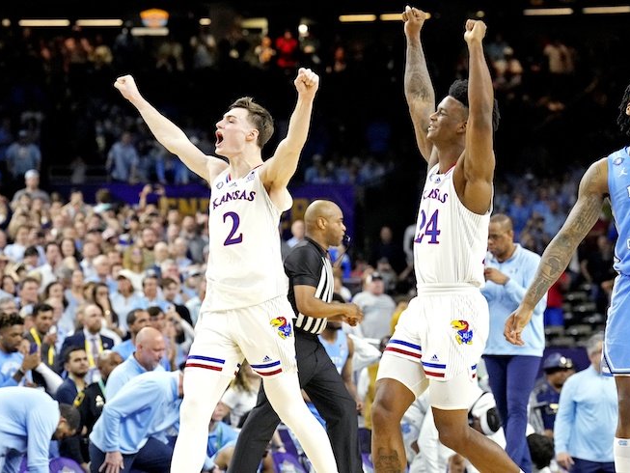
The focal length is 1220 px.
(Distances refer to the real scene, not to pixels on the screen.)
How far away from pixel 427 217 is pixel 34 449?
14.1 ft

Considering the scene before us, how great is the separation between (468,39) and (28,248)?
35.2ft

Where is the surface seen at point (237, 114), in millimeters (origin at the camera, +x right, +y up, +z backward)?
(-466, 737, -7346)

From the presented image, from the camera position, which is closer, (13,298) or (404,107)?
(13,298)

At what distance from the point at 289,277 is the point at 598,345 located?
415cm

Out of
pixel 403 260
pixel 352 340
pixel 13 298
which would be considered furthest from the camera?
pixel 403 260

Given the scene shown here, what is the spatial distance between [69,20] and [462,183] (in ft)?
87.6

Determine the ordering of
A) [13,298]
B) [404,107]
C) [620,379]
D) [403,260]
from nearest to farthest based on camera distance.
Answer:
[620,379]
[13,298]
[403,260]
[404,107]

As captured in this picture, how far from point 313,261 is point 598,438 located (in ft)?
13.8

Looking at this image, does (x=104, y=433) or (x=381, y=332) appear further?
(x=381, y=332)

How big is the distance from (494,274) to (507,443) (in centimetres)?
127

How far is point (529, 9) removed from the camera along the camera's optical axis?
1171 inches

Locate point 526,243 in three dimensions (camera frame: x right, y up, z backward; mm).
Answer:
(3325, -114, -19066)

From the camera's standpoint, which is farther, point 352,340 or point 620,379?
point 352,340

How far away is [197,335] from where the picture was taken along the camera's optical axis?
700cm

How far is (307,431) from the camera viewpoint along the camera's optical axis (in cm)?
686

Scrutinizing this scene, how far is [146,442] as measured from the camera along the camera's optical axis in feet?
33.6

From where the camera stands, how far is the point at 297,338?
323 inches

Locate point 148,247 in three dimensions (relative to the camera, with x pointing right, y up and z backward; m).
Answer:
(-2.26, -0.15, -16.51)

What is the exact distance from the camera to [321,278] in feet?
27.2

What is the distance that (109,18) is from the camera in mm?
31495

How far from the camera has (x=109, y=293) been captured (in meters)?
14.7

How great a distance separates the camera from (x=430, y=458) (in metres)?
10.6
